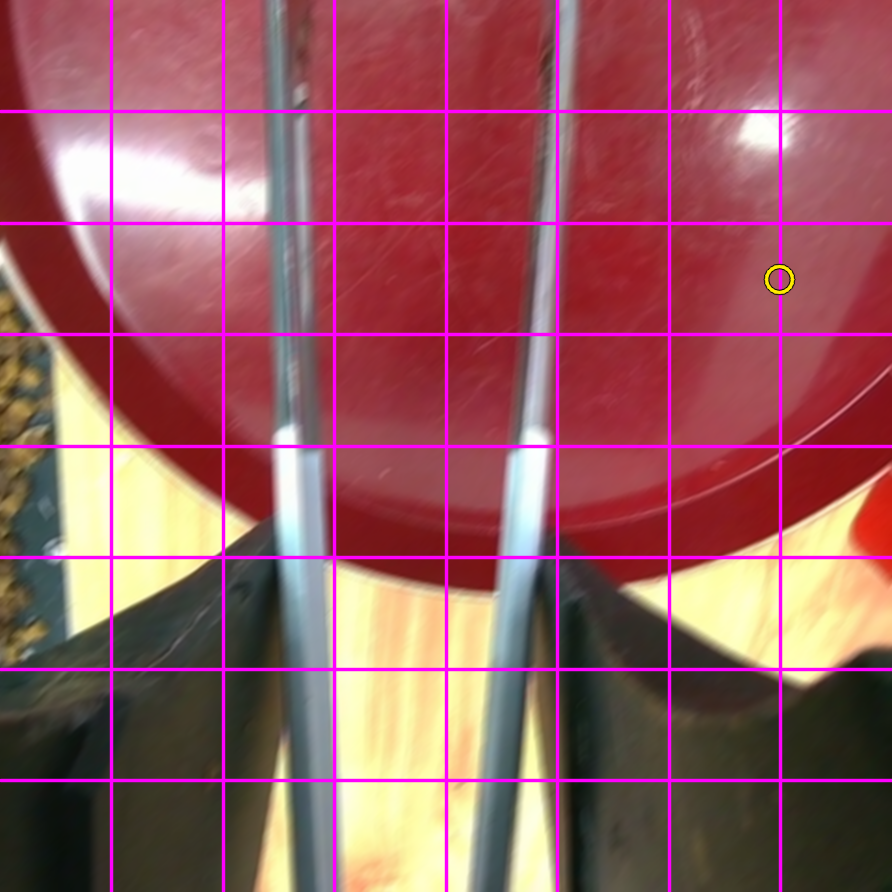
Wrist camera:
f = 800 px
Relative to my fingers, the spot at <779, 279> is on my right.
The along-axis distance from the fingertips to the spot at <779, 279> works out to 11.1 cm.
